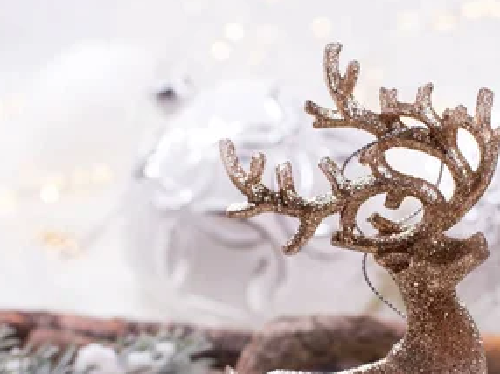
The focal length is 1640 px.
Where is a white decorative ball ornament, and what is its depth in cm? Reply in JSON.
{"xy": [221, 245], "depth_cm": 59.1}
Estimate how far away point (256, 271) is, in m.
0.593
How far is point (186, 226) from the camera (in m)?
0.591
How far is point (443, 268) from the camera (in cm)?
36.8
